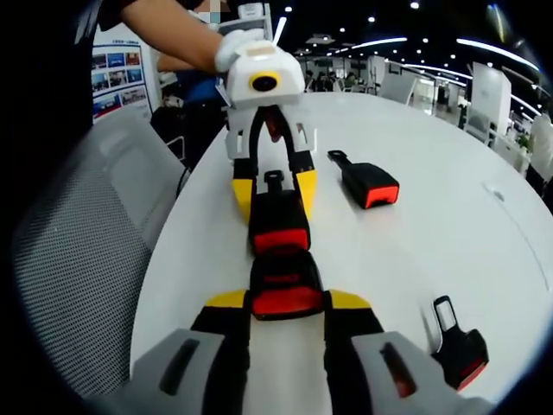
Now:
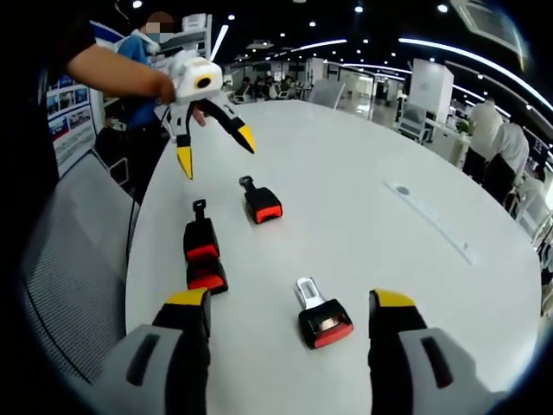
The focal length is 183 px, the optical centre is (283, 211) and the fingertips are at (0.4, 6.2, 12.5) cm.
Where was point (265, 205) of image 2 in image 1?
[378, 183]
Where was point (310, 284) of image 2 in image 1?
[448, 307]
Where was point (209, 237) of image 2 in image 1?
[295, 218]
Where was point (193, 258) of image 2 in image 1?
[266, 248]
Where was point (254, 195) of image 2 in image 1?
[357, 170]
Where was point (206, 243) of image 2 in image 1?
[290, 227]
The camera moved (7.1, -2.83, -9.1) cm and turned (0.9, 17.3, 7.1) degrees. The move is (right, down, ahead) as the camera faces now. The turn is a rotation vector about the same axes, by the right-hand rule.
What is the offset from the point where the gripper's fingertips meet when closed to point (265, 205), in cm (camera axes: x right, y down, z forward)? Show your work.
In image 1: (378, 183)
Lens distortion: too large to triangulate
Depth ~ 29.1 cm
Right of the camera = (x - centre x) * depth / focal length = (265 - 283) * 29.1 / 183 = -2.9 cm
Down from the camera = (y - centre y) * depth / focal length = (205 - 211) * 29.1 / 183 = -1.0 cm
Offset = (right, down, depth) - fingertips = (-2.9, -1.0, 29.1) - (0.4, 6.2, 12.5) = (-3.3, -7.2, 16.6) cm
Between the fingers? no
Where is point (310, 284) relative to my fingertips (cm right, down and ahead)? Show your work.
In image 1: (448, 307)
Lens distortion: too large to triangulate
Depth ~ 21.4 cm
Right of the camera ~ 3.3 cm
Down from the camera ~ 9.1 cm
Offset = (right, down, depth) - fingertips = (3.3, 9.1, 21.4) - (0.4, 6.2, 12.5) = (2.9, 2.9, 8.9) cm
Between the fingers? no
